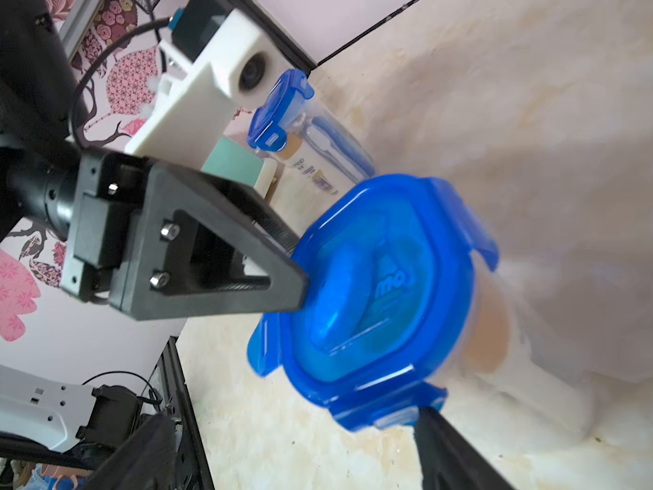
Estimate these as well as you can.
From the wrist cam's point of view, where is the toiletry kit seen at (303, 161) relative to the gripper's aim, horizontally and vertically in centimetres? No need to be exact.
1 centimeter to the right, 1 centimeter up

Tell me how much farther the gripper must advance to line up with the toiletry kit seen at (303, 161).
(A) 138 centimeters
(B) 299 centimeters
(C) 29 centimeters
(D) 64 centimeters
(C)

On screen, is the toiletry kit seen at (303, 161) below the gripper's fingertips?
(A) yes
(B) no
(B)

